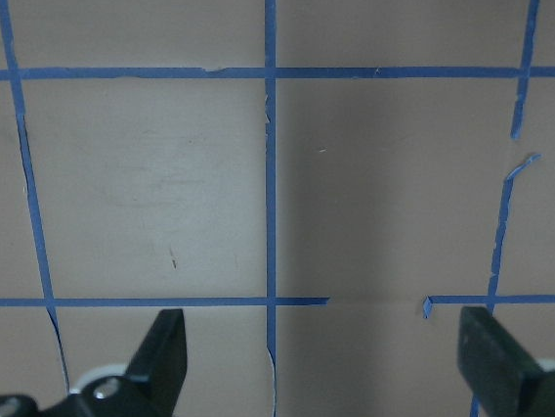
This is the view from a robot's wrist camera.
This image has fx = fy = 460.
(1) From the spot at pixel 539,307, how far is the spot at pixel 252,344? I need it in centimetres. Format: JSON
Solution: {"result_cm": 31.8}
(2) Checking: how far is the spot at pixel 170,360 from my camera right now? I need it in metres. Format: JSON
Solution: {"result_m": 0.128}
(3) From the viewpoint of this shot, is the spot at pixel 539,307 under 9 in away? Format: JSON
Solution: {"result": false}
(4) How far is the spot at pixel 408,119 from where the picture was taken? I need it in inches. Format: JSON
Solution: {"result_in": 17.1}
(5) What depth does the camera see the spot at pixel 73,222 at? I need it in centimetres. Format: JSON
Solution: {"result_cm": 47.0}
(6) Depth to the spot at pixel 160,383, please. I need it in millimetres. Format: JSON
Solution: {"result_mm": 119}
